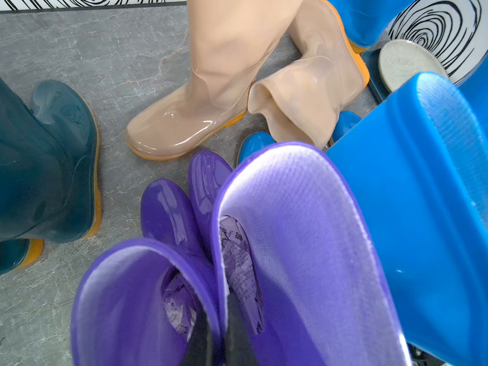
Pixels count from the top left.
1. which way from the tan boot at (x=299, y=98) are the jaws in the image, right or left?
Left.
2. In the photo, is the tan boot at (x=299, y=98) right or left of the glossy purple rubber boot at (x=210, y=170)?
Right.
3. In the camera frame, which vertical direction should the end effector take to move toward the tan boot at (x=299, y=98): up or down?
Up.
